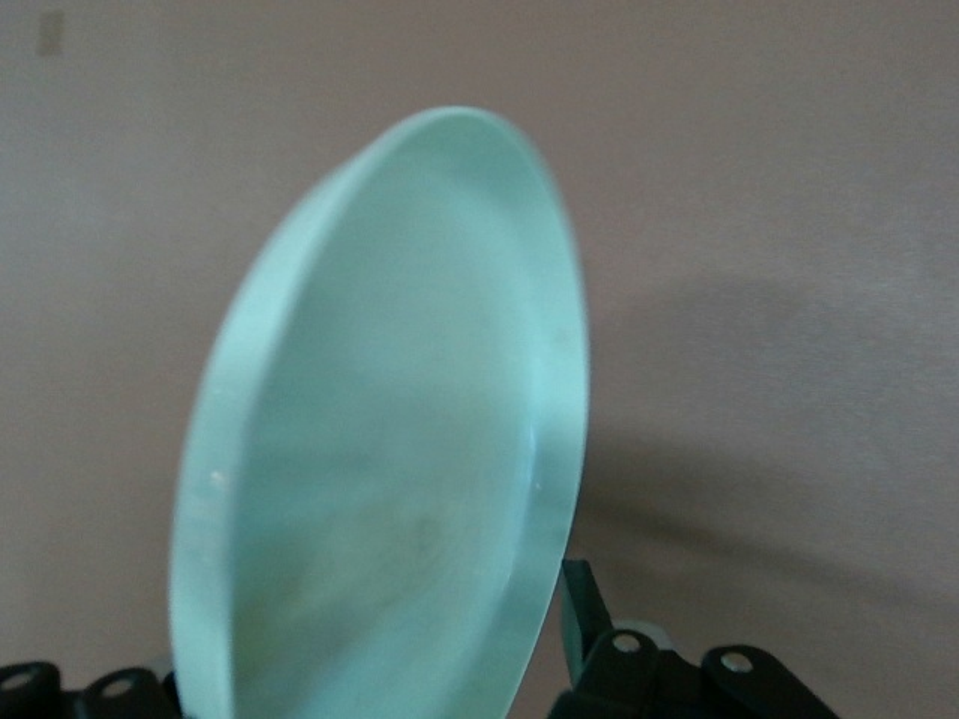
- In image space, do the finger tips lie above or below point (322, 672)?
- In the image, the finger tips are above point (322, 672).
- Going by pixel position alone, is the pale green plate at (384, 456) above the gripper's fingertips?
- Yes.
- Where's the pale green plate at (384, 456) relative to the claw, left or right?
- With the gripper as reference, the pale green plate at (384, 456) sits to the left.
